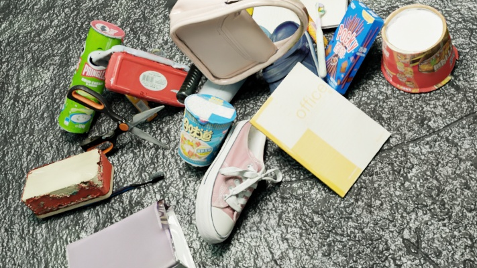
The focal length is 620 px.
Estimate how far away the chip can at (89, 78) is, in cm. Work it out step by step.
Edges: (110, 22), (72, 133)
True span across the line of sight ≈ 24.0 cm
Span in the image = √((110 − 72)² + (133 − 22)²) = 117 px
Depth = focal length × true span ÷ span in the image = 620 × 24.0 ÷ 117 = 127.2 cm
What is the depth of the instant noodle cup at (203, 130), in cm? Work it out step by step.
Edges: (219, 97), (184, 161)
True span across the line of sight ≈ 13.5 cm
Span in the image = √((219 − 184)² + (161 − 97)²) = 73 px
Depth = focal length × true span ÷ span in the image = 620 × 13.5 ÷ 73 = 114.7 cm
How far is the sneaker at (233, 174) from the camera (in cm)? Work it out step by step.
Edges: (265, 143), (195, 218)
True span across the line of sight ≈ 18.0 cm
Span in the image = √((265 − 195)² + (218 − 143)²) = 103 px
Depth = focal length × true span ÷ span in the image = 620 × 18.0 ÷ 103 = 108.3 cm
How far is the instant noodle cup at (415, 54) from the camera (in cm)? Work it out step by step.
Edges: (417, 3), (417, 93)
True span across the line of sight ≈ 16.1 cm
Span in the image = 93 − 3 = 90 px
Depth = focal length × true span ÷ span in the image = 620 × 16.1 ÷ 90 = 110.9 cm
